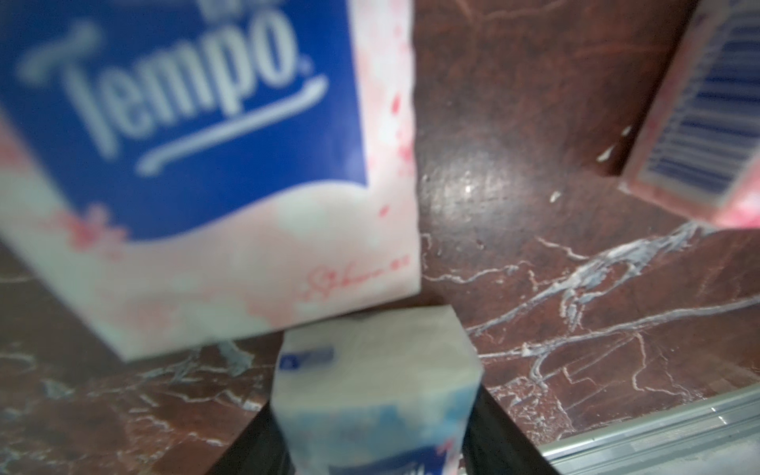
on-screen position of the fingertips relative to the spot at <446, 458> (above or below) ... above
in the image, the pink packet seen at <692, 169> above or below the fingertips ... above
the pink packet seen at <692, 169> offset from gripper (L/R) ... right 6.6 centimetres
